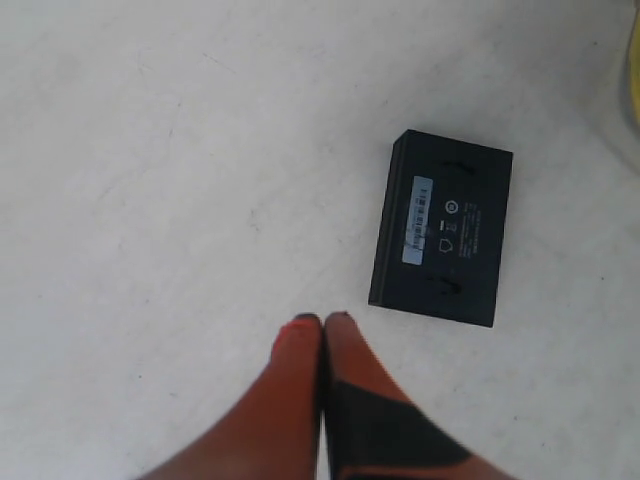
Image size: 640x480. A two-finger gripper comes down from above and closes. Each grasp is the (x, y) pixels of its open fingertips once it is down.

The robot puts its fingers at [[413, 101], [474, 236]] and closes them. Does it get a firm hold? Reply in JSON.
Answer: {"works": false, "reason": "finger_hits_object"}

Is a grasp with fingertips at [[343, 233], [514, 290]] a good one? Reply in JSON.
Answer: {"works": true}

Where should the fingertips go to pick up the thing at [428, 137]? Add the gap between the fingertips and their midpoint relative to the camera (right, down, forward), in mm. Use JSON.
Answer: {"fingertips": [[359, 216], [507, 245]], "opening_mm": 75, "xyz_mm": [56, 6, 238]}

